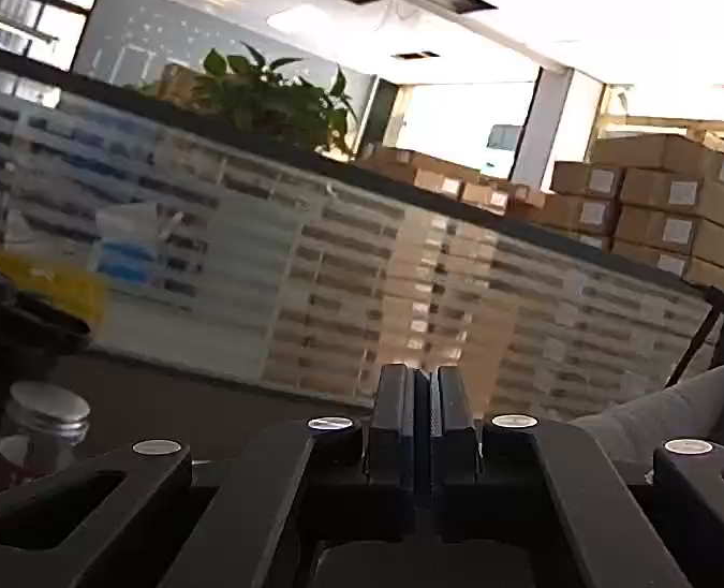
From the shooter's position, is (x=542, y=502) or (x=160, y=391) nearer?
(x=542, y=502)

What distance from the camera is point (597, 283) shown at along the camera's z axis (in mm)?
878

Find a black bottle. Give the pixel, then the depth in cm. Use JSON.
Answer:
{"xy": [2, 373], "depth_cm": 54.2}

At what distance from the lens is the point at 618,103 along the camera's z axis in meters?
5.042

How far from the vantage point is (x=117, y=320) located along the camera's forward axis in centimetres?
68.4

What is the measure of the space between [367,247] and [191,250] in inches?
6.60

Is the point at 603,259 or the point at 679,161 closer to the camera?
the point at 603,259

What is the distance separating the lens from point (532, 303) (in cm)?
84.6

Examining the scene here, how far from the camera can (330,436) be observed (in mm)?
105

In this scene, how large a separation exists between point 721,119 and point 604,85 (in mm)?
830

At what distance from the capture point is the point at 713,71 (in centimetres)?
460.8

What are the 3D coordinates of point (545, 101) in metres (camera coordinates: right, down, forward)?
(1.172, -1.226, 4.963)

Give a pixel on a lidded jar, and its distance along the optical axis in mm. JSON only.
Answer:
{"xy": [45, 427], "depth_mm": 500}

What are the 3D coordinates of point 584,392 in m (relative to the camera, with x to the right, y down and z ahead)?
(0.253, 0.116, 0.899)

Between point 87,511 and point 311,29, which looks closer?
point 87,511

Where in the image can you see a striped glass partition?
(324, 255)

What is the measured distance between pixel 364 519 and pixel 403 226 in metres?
0.675

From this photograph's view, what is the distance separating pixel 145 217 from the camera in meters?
0.672

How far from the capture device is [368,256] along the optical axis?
76.2 centimetres

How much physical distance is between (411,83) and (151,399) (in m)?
4.571

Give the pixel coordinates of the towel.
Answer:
(689, 395)
